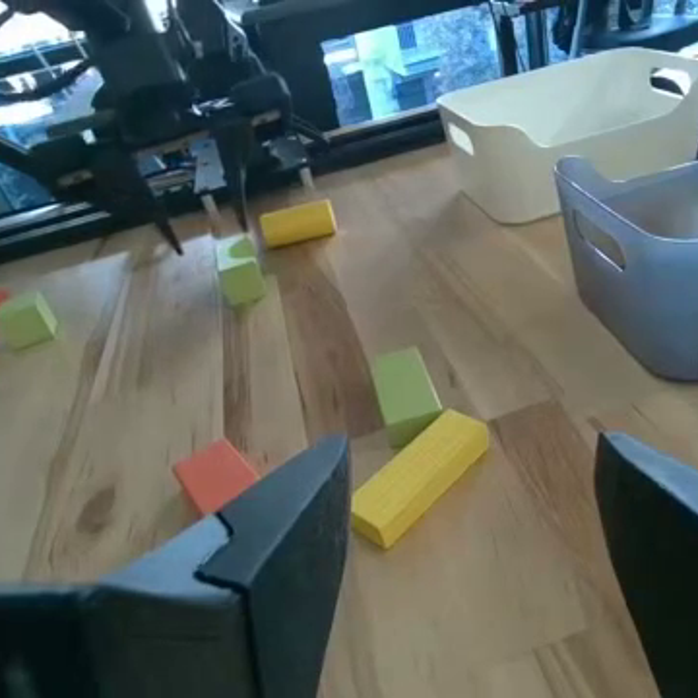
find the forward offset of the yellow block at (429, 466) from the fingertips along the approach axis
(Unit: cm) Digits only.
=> 14.8
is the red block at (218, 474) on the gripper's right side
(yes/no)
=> No.
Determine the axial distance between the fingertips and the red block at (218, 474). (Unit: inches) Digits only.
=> 6.4
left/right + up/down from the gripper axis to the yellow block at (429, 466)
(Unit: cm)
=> left by 0.7 / down by 9.1
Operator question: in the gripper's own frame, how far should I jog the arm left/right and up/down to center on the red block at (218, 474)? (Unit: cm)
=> left by 10.7 / down by 10.4
